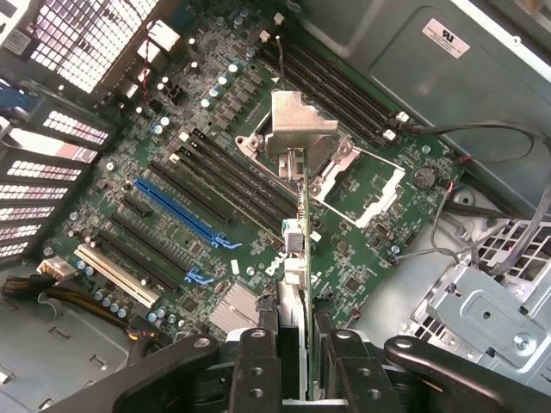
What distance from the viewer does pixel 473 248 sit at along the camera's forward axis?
334 mm

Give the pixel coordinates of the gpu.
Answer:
[304, 249]

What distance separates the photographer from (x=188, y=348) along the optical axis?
0.330 feet

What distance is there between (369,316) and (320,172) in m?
0.156

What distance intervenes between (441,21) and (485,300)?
19.6 centimetres

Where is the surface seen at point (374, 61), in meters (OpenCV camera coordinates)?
(0.086, -0.130, 0.292)

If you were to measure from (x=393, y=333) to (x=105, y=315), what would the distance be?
0.284 m

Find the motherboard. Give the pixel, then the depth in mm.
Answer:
(103, 202), 318 mm

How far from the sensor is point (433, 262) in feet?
1.134

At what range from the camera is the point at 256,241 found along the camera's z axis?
1.061 ft

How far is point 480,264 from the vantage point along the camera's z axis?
287 millimetres

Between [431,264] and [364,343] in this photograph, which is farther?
[431,264]

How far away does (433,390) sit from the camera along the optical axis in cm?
9.5

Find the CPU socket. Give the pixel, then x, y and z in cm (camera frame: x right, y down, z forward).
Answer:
[366,181], at (8.8, -2.9, 32.5)

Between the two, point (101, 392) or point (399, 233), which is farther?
point (399, 233)

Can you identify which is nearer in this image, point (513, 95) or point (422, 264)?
point (513, 95)

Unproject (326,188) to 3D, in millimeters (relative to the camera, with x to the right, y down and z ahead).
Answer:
(48, -20, 311)

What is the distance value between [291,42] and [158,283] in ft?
0.850

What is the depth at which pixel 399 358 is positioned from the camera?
100 millimetres

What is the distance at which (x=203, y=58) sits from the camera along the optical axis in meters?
0.316
